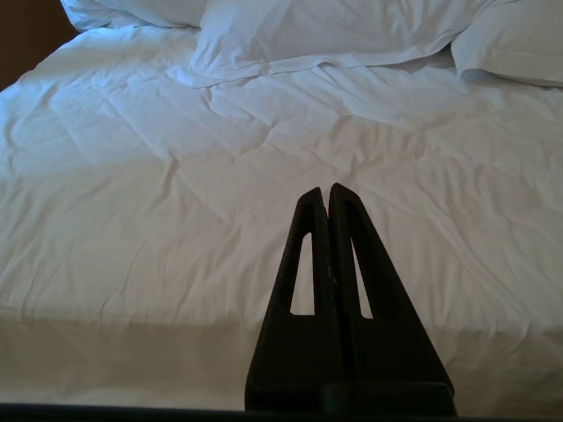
[request] If you measured straight from the surface at 203,187 to the surface at 77,235 with a ruler, what would you get?
[reply] ~19.6 centimetres.
[request] Does the surface at 283,77 lie farther from the camera than the surface at 155,122? Yes or no?
[reply] Yes.
[request] In three-dimensional space, how far apart are the surface at 186,35 and the surface at 155,122?
[reply] ~48.7 centimetres.
[request] From where this photo was taken, how far away is the surface at 77,235?
[reply] ~55.5 centimetres.
[request] So how far away from us is the surface at 203,187 in this picture?
[reply] ~61.8 centimetres.
[request] What's the camera depth reading for the surface at 186,35?
[reply] ~112.6 centimetres.
[request] Camera distance of the surface at 189,28?
[reply] ~116.7 centimetres.
[request] I'd like the distance from the camera to the surface at 109,228.
[reply] ~56.0 centimetres.
